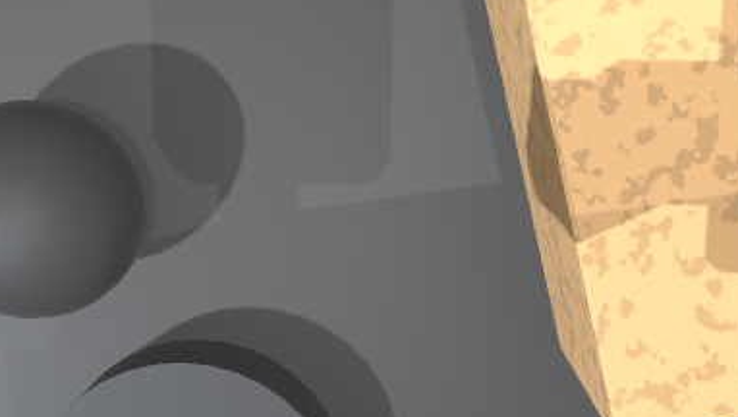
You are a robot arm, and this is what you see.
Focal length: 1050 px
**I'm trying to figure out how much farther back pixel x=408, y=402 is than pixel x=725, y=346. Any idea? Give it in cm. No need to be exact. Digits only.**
7

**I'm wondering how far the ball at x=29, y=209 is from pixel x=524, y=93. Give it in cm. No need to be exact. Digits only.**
9

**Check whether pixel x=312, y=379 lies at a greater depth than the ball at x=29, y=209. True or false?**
True.

